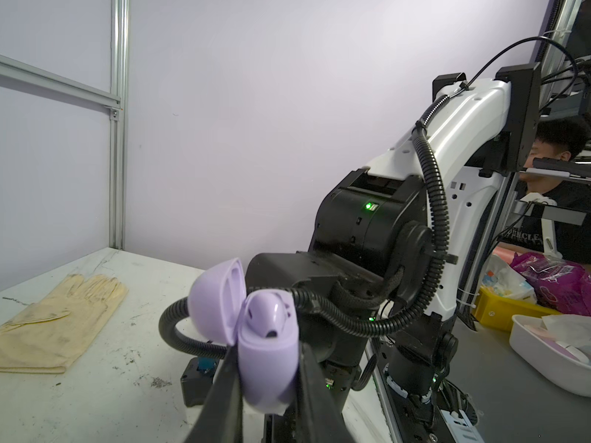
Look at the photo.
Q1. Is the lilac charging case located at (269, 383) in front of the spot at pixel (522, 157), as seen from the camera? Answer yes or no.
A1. yes

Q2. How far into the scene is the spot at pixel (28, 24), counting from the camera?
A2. 413 mm

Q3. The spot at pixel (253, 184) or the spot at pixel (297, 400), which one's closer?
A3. the spot at pixel (297, 400)

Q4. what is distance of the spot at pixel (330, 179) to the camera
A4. 682 mm

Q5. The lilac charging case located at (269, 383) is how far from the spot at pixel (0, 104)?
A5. 659 mm

